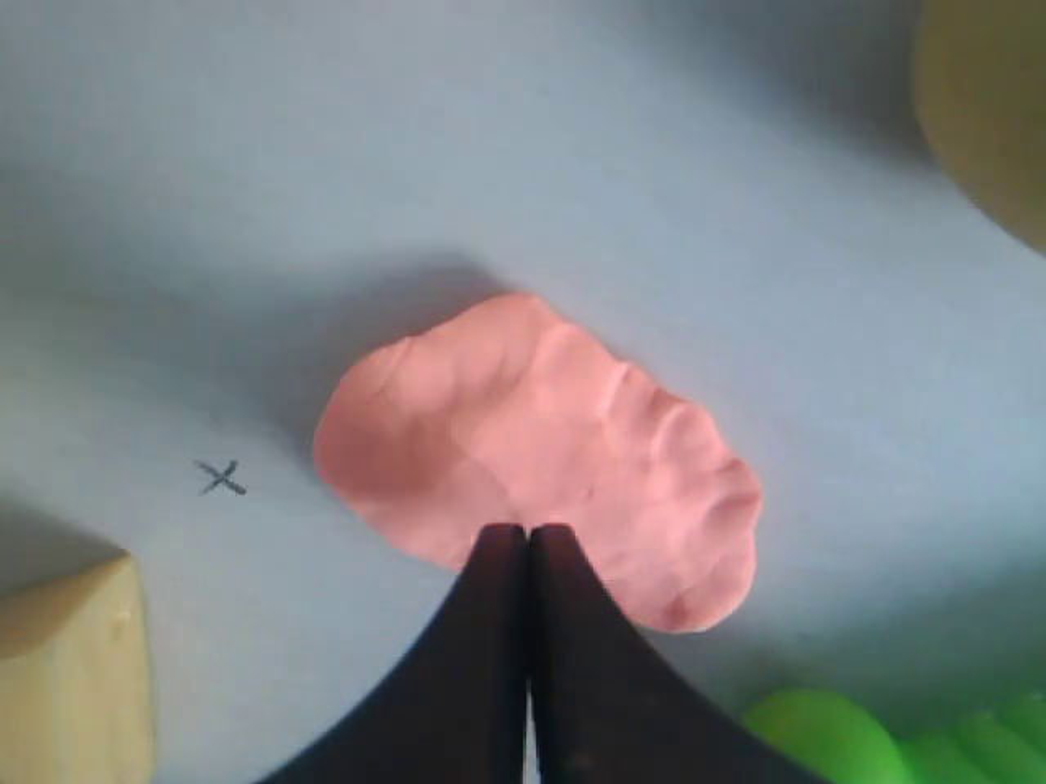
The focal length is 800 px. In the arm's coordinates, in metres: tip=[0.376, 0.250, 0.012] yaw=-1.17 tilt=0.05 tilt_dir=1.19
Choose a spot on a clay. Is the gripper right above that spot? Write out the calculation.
Clay: pixel (492, 417)
Going straight down, the gripper lands at: (532, 509)
Error right in the picture ≈ -0.007 m
Error up in the picture ≈ 0.017 m
Picture right, in the arm's axes = (cos(yaw), sin(yaw)) = (cos(-1.17), sin(-1.17)) = (0.390, -0.921)
Picture up, in the arm's axes = (-sin(yaw), cos(yaw)) = (0.921, 0.390)
Move = error right · picture right + error up · picture up = -0.007 · (0.390, -0.921) + 0.017 · (0.921, 0.390) = (0.013, 0.013) m
Goal = tip + move = (0.376, 0.250) + (0.013, 0.013) = (0.389, 0.263) m
Length of the move = √(0.013² + 0.013²) = 0.018 m
Lined up (within 0.02 m)? 0.018 < 0.02, so yes
